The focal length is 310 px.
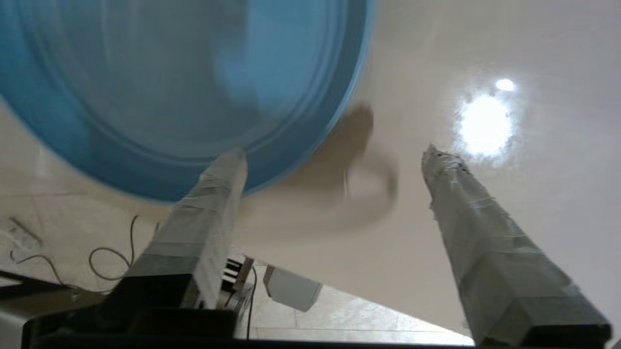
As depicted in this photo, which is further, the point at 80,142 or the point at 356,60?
the point at 80,142

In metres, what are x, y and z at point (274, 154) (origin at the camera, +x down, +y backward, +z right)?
(-0.011, -0.169, -0.020)

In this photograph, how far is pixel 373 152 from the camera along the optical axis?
0.165 meters

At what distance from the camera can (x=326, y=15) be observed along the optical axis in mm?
143

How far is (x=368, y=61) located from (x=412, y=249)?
108mm

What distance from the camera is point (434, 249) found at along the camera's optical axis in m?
0.180

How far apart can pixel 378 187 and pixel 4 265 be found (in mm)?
2088

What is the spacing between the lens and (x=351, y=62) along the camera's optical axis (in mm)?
138

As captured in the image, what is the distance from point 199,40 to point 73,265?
179.3 cm

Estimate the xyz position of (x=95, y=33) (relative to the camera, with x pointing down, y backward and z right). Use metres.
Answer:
(-0.075, -0.164, -0.115)

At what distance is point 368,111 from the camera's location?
159 mm

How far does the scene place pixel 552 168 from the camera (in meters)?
0.159

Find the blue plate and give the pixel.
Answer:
(170,87)

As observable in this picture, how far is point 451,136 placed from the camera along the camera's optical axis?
15.8 centimetres

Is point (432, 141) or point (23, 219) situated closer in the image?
point (432, 141)

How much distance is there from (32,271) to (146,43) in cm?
195.1

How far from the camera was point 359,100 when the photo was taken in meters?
0.157

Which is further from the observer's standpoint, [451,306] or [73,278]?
[73,278]
